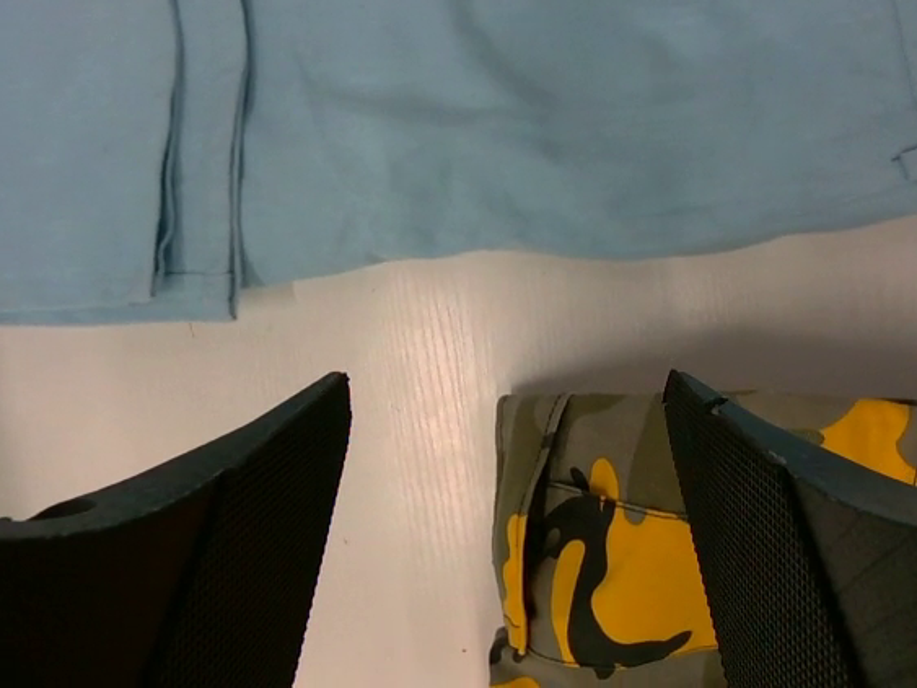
Q1. How far is the blue cloth at (574, 80) in front of your fingers, counting only the direction they point?
A1. approximately 21.9 centimetres

Q2. How far is it from the fingertips to the camouflage trousers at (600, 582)?
A2. approximately 15.1 centimetres

Q3. pointing line of jaws within 3 centimetres of the blue cloth at (574, 80)
A3. no

